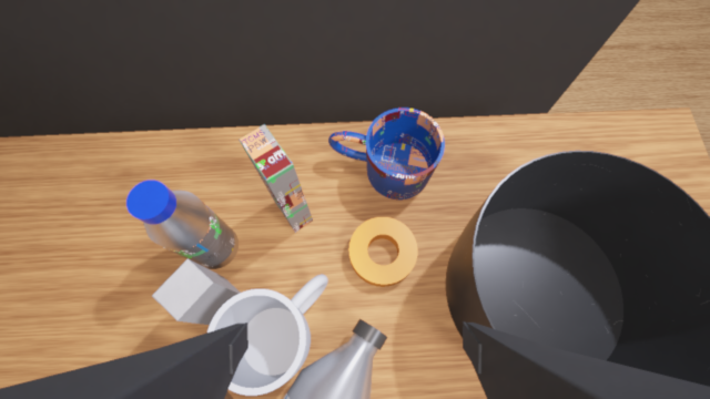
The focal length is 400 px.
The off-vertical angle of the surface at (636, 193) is 1 degree.
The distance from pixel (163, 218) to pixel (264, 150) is 8.8 cm.
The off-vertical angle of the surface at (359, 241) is 90 degrees.
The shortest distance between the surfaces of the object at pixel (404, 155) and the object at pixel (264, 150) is 5.8 cm.
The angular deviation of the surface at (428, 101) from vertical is 0 degrees.
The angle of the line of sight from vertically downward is 20 degrees.
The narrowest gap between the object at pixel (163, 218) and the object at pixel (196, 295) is 1.0 cm.
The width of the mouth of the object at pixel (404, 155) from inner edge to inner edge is 7.0 cm.
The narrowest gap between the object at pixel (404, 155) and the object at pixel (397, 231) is 2.7 cm.
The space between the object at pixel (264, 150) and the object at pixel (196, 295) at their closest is 8.2 cm.
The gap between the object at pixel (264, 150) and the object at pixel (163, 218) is 5.2 cm.
